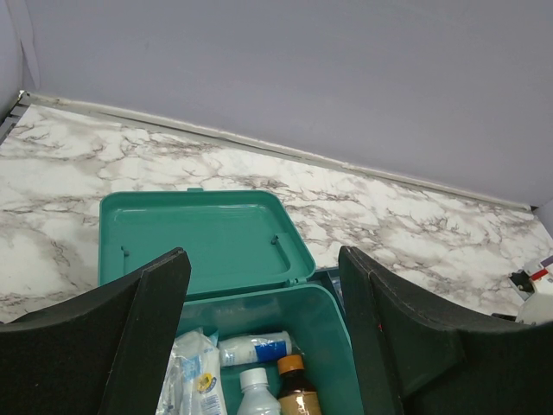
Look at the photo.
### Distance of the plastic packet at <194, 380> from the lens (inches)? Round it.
Looks like 12 inches.

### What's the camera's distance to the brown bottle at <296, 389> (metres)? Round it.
Its depth is about 0.36 metres.

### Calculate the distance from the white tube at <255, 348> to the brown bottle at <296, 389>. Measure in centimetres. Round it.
Looks like 6 centimetres.

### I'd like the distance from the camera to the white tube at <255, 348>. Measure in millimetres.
Estimated at 380 millimetres.

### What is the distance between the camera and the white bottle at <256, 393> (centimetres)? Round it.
I'd say 35 centimetres.

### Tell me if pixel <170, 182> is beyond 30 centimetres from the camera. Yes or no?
yes

